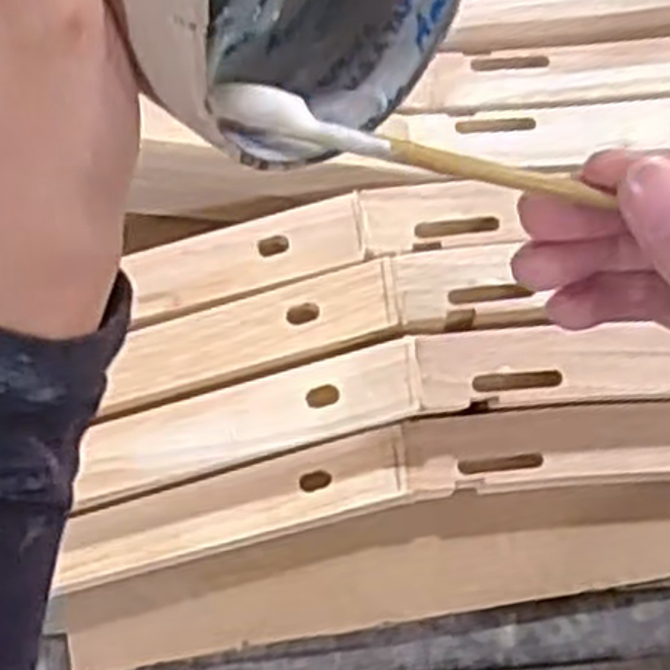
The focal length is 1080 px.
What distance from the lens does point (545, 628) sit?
690 millimetres

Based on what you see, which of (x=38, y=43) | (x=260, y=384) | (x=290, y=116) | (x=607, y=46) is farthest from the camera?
(x=607, y=46)

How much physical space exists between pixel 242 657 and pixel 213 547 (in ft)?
0.25

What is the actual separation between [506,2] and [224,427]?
1.068 ft

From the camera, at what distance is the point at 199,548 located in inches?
26.08

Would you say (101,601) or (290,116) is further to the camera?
(101,601)

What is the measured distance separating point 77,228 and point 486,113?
0.49 meters

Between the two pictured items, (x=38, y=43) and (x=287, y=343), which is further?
(x=287, y=343)

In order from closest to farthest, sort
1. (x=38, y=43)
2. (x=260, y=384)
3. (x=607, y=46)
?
(x=38, y=43)
(x=260, y=384)
(x=607, y=46)

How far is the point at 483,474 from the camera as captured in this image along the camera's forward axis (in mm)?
648

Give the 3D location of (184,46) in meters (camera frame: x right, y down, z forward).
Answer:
(-0.027, -0.052, 0.195)

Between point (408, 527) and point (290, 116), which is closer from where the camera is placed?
point (290, 116)

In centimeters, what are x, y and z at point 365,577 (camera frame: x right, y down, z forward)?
(2.0, 15.1, 68.3)

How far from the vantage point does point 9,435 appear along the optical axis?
0.791 ft

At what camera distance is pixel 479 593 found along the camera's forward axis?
68.4 cm

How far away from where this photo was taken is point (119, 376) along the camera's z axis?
23.36 inches

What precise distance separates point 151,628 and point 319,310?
0.22 metres

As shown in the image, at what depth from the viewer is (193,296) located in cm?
62.1

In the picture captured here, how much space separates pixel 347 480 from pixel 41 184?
1.493 ft

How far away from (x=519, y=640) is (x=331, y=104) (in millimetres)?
512

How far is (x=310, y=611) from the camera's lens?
0.68 meters

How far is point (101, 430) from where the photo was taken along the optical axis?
1.922 feet

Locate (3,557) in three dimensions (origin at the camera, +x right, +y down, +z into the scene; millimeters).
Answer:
(-77, 52, 263)
